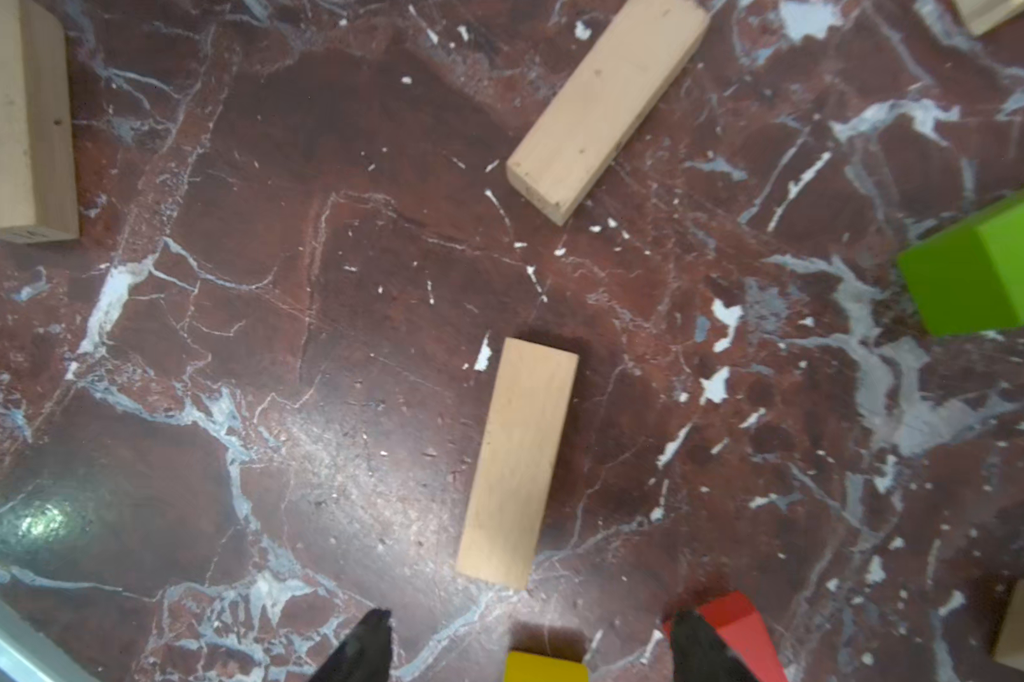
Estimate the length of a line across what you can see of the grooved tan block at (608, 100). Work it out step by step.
Physical span: about 2.6 cm
Edges: (573, 73), (639, 123)
Apparent span = sqrt((639 - 573)^2 + (123 - 73)^2) = 83 px
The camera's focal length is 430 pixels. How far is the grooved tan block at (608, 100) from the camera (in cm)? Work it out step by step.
Depth = focal length * physical span / apparent span = 430 * 2.6 / 83 = 13.5 cm
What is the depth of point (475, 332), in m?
0.157
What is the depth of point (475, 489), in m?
0.144
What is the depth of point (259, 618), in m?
0.161
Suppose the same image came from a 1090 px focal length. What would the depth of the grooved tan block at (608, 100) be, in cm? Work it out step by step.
Depth = focal length * physical span / apparent span = 1090 * 2.6 / 83 = 34.1 cm
